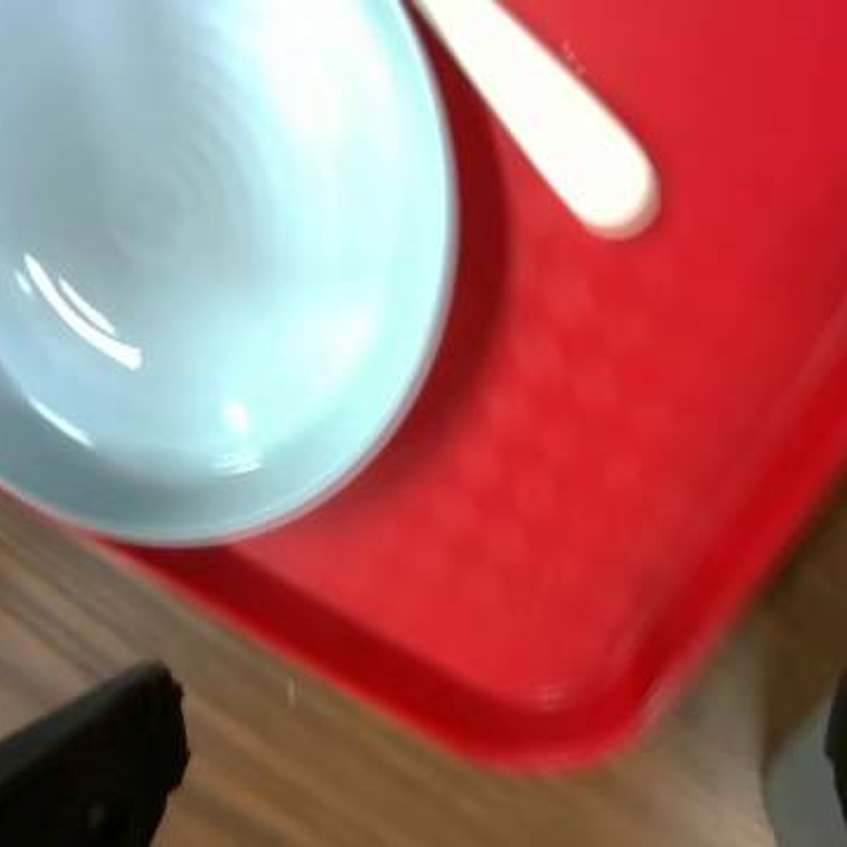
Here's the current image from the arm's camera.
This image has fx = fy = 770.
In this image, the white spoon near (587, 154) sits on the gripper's right.
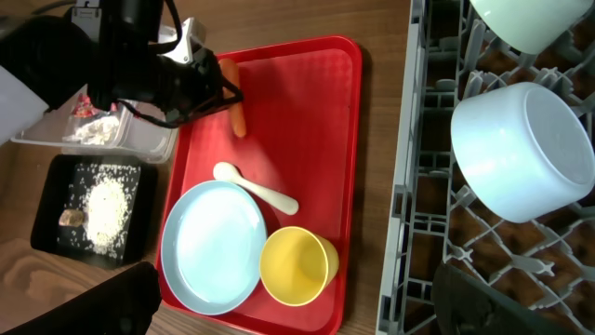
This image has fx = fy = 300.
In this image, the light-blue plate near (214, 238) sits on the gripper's left.
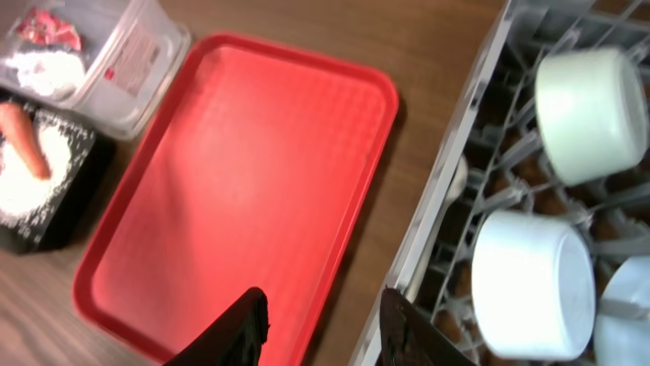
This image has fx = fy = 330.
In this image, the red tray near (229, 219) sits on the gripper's left.
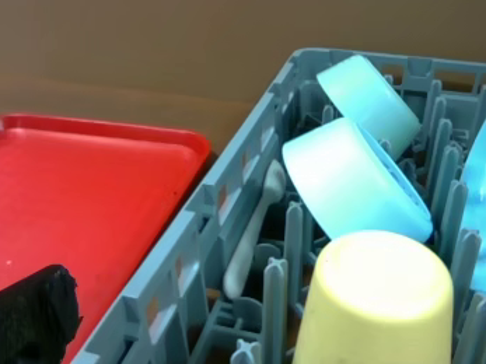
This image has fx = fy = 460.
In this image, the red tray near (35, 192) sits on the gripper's left.
